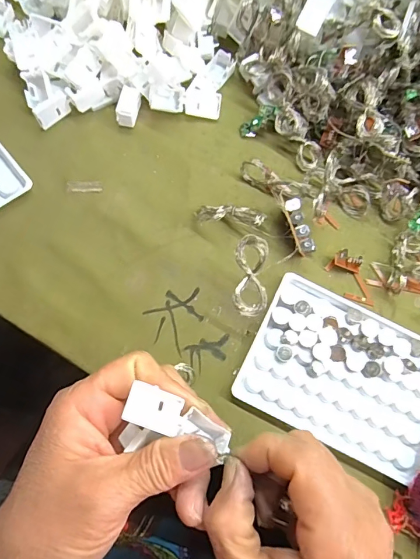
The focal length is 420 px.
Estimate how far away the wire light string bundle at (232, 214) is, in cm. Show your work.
Edge pixels: (197, 210), (266, 219)
Real span ≈ 5.0 cm
Apparent span = √((266 − 197)² + (219 − 210)²) = 70 px
Distance from the camera = focal length × real span / apparent span = 420 × 5.0 / 70 = 30.0 cm
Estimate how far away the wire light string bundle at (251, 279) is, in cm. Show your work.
Edge pixels: (252, 234), (249, 317)
Real span ≈ 5.3 cm
Apparent span = √((252 − 249)² + (317 − 234)²) = 83 px
Distance from the camera = focal length × real span / apparent span = 420 × 5.3 / 83 = 26.8 cm
